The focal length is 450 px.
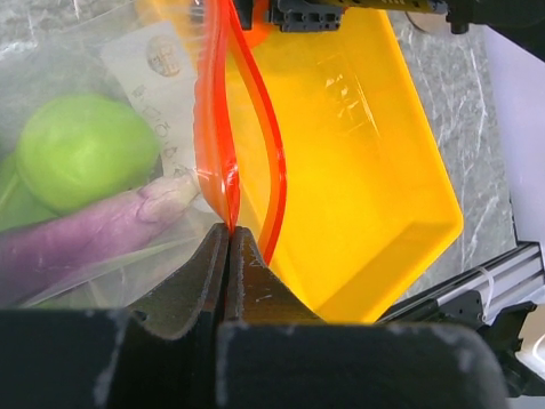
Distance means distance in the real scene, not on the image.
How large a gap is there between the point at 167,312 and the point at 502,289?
709 millimetres

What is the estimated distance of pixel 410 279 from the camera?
1.556 ft

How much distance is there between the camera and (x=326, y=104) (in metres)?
0.490

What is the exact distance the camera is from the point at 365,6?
0.295m

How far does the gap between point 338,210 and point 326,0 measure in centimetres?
24.3

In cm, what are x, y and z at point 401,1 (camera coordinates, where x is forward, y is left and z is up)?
(26.8, -7.8, 12.3)

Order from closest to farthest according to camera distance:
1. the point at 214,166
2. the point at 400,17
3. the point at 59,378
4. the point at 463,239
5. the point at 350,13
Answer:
the point at 59,378 < the point at 214,166 < the point at 350,13 < the point at 400,17 < the point at 463,239

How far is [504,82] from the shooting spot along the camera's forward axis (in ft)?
2.338

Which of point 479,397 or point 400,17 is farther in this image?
point 400,17

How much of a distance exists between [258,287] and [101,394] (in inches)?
2.40

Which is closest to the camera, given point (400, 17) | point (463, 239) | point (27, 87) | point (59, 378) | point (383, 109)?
point (59, 378)

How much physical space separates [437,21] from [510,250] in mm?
381

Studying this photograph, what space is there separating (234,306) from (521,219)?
0.795 m

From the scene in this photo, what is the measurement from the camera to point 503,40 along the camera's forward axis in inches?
27.76

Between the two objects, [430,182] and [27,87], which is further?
[430,182]

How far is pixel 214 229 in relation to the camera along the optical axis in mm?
137

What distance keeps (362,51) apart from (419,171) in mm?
152

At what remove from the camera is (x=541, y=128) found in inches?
27.48

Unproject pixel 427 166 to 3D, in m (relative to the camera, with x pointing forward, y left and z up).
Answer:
(0.511, -0.175, 0.044)

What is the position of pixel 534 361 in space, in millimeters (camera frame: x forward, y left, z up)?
(437, -247, -148)

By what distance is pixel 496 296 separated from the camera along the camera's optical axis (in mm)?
672

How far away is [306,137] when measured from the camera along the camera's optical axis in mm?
474

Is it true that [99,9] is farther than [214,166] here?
Yes
